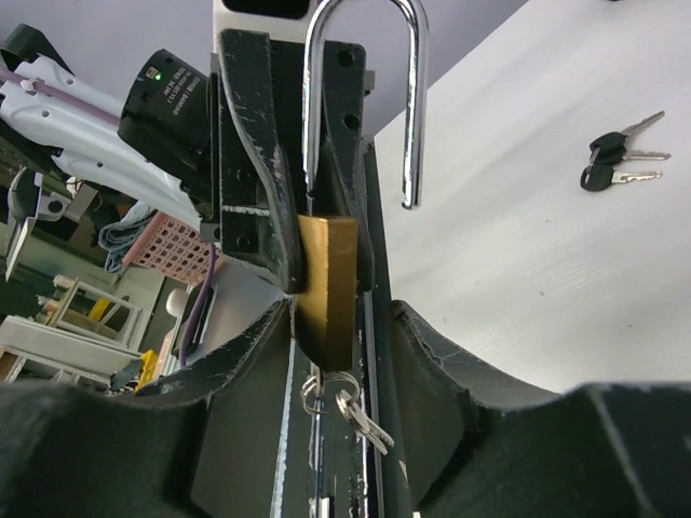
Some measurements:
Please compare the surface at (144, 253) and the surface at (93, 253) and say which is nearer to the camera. The surface at (144, 253) sits closer.
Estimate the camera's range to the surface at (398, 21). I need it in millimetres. Somewhere near 616 millimetres.
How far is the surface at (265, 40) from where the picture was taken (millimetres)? The surface at (265, 40) sits about 176 millimetres away.
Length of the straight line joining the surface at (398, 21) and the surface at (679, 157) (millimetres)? roughly 453 millimetres
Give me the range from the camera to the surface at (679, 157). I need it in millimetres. The surface at (679, 157) sits about 296 millimetres away.
